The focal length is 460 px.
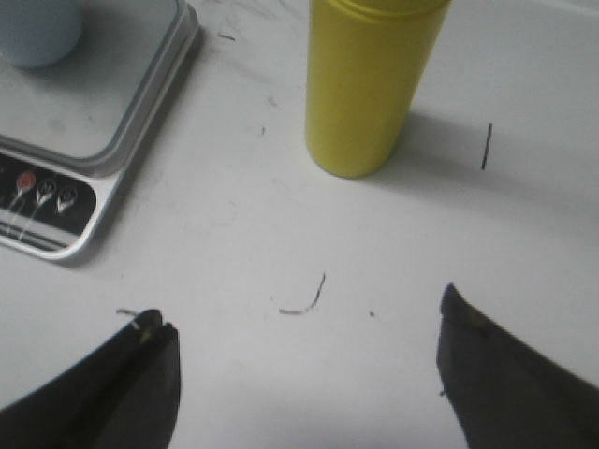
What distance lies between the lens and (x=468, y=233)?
30.6 centimetres

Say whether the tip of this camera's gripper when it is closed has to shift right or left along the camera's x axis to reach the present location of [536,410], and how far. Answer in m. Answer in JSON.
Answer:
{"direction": "right", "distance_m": 0.034}

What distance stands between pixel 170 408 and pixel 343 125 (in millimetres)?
190

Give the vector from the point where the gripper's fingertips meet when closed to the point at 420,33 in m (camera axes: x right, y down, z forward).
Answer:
(0.051, -0.110, 0.085)

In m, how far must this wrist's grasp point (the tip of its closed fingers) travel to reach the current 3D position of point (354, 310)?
0.174

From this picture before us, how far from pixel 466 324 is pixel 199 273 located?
21.7 centimetres

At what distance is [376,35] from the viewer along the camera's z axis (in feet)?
0.645

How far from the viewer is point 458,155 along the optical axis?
327 millimetres

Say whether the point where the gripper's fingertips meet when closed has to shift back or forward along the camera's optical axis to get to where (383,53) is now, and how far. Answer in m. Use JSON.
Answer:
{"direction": "forward", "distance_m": 0.091}

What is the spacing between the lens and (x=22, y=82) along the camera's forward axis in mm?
297

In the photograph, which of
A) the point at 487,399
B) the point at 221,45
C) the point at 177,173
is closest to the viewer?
the point at 487,399

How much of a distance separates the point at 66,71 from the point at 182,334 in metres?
0.184

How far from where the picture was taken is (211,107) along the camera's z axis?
33.8 centimetres

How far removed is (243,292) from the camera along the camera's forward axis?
0.945ft

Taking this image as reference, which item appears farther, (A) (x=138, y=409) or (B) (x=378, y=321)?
(B) (x=378, y=321)

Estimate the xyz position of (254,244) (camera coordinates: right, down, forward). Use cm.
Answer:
(-2.8, 2.0, 30.0)

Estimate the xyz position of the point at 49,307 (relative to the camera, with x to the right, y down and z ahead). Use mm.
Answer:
(-150, 57, 282)

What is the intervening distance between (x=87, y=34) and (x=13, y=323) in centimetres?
19.1

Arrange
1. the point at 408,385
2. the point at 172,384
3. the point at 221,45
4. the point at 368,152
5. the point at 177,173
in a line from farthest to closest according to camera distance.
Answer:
the point at 221,45
the point at 177,173
the point at 368,152
the point at 408,385
the point at 172,384

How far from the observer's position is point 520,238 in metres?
0.305

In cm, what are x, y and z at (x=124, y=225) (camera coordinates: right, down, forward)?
(-11.3, 0.8, 30.2)

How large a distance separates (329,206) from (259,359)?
108 mm

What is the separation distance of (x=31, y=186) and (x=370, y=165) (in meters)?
0.215

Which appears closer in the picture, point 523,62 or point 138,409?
point 138,409

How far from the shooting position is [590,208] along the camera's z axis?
31.4 cm

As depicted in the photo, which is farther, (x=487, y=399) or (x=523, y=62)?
(x=523, y=62)

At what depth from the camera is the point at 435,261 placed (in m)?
0.298
